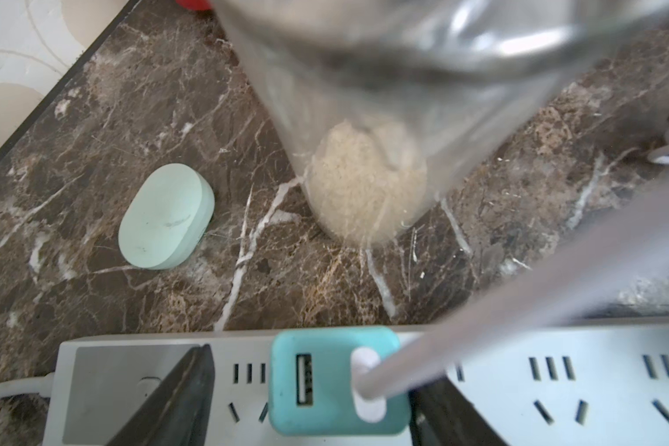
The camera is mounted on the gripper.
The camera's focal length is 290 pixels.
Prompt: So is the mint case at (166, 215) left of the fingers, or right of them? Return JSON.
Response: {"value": "left"}

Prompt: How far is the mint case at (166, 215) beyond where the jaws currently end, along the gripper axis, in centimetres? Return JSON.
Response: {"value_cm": 8.0}

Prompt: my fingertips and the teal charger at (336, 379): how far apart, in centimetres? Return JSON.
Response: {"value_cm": 1.4}

